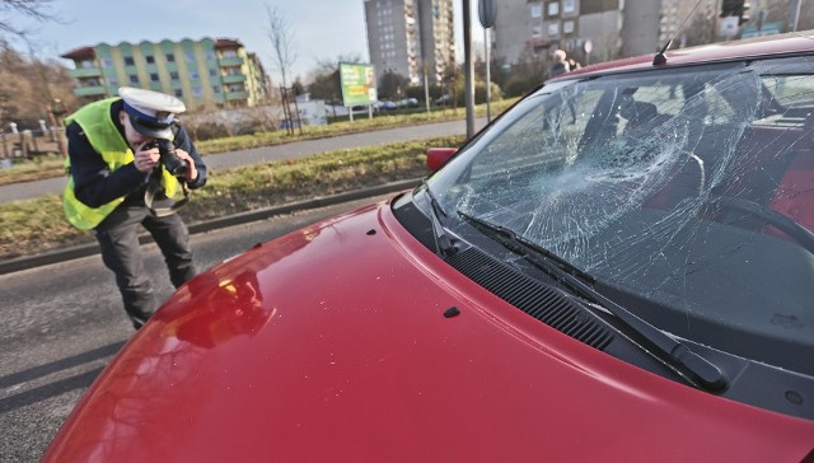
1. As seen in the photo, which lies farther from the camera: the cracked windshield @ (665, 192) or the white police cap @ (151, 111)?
The white police cap.
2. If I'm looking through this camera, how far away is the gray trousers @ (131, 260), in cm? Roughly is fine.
~297 cm.
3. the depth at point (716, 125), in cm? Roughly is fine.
~171 cm.
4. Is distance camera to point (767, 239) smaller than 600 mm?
No.
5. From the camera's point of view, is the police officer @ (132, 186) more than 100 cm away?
Yes.
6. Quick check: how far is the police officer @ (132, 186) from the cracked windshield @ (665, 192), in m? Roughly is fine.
~2.41 m.
